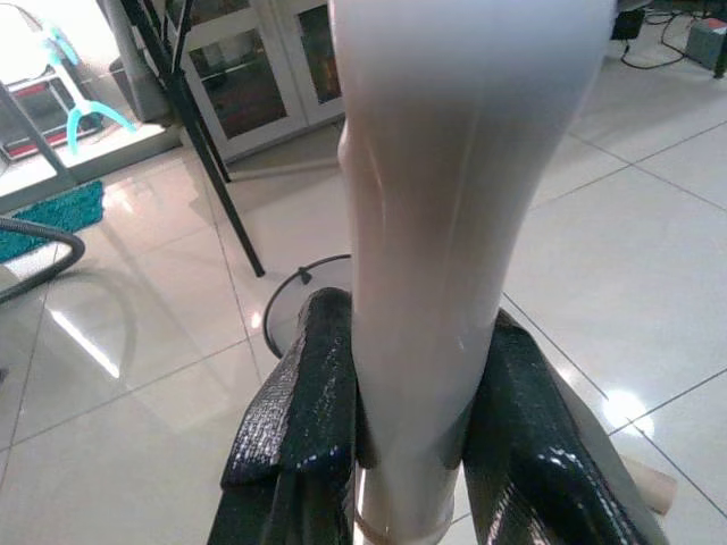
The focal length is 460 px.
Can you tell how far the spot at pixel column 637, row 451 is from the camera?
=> 671 millimeters
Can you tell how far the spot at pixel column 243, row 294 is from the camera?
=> 1087 millimeters
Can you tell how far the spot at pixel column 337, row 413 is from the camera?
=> 57 millimeters
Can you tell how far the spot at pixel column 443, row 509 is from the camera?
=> 91 millimeters
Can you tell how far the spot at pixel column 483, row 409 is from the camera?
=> 68 millimeters
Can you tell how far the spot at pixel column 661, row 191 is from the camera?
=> 1016 millimeters
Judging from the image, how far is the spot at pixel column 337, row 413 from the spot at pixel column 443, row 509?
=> 48 millimeters
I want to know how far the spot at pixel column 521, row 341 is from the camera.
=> 71 millimeters
